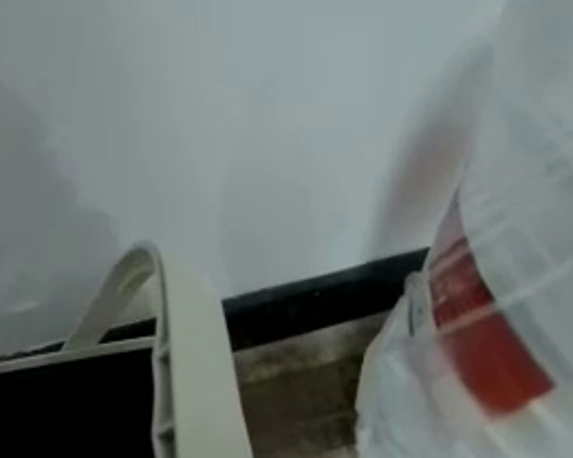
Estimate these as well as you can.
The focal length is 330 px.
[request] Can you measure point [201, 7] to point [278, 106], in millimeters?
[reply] roughly 76 mm
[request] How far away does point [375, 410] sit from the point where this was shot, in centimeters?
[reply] roughly 26.3 cm
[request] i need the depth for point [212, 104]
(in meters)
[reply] roughly 0.201 m
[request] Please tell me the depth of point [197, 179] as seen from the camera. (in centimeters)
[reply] roughly 22.9 cm
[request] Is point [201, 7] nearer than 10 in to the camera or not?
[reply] yes
